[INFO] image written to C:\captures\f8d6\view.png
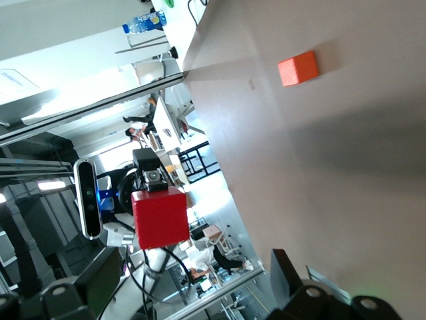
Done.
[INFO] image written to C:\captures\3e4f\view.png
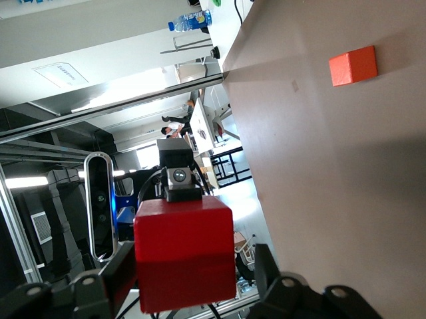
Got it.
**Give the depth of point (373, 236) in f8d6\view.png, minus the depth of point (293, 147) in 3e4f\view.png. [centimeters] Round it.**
-27 centimeters

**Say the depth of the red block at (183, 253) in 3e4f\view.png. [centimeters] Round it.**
15 centimeters

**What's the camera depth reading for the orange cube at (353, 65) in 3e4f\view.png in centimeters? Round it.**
41 centimeters

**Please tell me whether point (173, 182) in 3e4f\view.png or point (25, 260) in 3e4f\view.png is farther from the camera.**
point (25, 260) in 3e4f\view.png

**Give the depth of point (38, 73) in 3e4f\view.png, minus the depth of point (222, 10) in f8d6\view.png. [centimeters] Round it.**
184 centimeters

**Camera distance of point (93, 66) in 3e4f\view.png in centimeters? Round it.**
274 centimeters

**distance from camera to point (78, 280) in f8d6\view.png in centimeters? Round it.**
12 centimeters

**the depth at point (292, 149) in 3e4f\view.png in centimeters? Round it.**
81 centimeters

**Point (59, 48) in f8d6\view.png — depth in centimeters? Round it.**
235 centimeters

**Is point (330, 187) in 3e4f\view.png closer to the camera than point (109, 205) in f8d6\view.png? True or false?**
false

